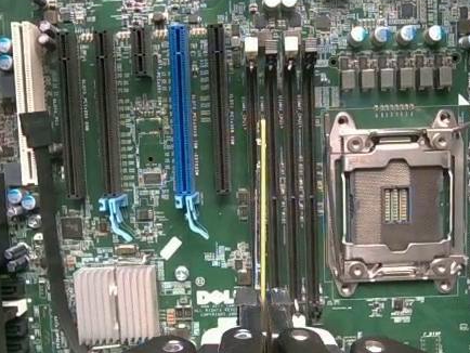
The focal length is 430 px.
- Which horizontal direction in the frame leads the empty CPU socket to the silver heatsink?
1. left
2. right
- 1
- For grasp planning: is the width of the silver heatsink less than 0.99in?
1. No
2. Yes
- 1
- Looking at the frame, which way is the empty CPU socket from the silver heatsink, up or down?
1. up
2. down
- 1
